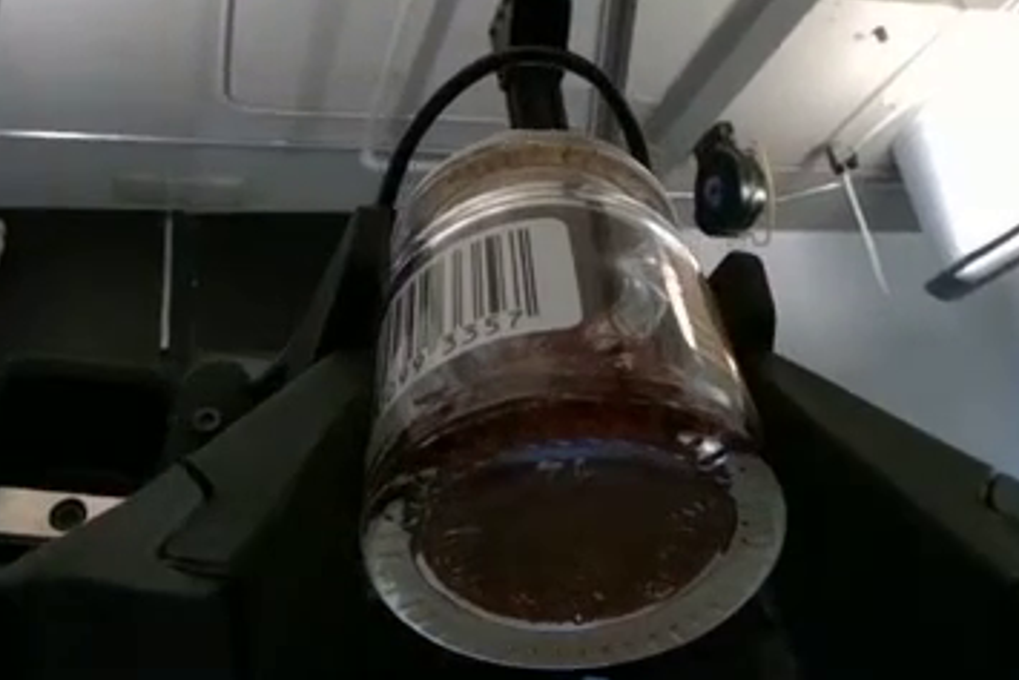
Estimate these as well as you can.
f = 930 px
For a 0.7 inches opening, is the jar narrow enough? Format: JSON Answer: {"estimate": false}
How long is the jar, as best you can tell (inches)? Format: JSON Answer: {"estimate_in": 2.5}
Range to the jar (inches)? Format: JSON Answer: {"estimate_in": 3.2}
